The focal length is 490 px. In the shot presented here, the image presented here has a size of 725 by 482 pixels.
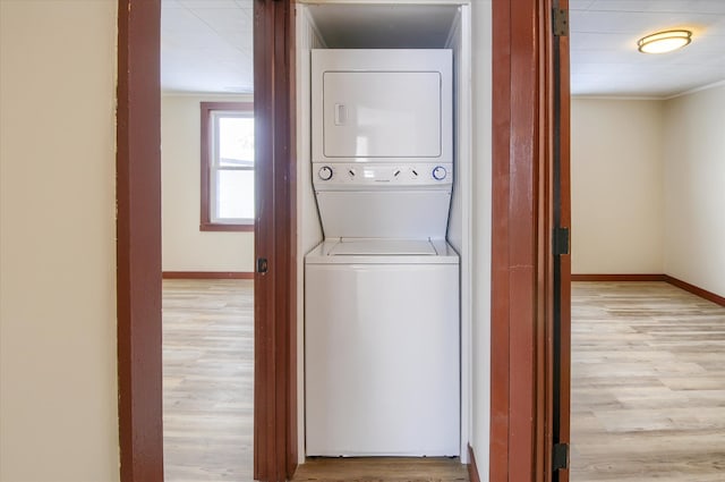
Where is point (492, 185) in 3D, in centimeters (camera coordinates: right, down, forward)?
(44, -19, 165)

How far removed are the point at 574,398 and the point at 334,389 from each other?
5.05ft

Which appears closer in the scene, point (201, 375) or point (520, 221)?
point (520, 221)

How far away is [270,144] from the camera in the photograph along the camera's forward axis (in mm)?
1971

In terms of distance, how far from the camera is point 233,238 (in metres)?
6.28

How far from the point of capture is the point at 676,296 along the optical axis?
17.9 feet

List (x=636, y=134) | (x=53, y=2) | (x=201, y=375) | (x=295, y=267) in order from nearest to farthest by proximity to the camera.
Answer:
(x=53, y=2)
(x=295, y=267)
(x=201, y=375)
(x=636, y=134)

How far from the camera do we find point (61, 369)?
2.31 ft

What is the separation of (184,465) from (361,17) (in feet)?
7.34

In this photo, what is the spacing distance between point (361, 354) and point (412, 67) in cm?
140

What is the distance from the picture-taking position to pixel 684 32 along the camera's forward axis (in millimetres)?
3365

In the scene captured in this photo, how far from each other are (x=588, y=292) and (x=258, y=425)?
4.84 meters

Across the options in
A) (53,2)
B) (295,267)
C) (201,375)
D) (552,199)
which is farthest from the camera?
(201,375)

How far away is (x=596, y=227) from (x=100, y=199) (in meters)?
6.40

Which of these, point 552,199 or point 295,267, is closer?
point 552,199

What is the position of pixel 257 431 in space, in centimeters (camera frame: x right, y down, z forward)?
(-43, 79, 202)

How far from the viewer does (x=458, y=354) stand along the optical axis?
219 centimetres

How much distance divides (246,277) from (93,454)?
5773mm

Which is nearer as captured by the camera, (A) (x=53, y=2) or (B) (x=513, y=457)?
(A) (x=53, y=2)

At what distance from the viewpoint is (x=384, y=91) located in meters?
2.43

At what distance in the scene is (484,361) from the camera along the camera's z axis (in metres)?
1.83

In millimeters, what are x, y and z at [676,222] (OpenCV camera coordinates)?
(3790, -219, 5910)

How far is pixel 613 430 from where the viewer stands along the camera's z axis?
98.0 inches
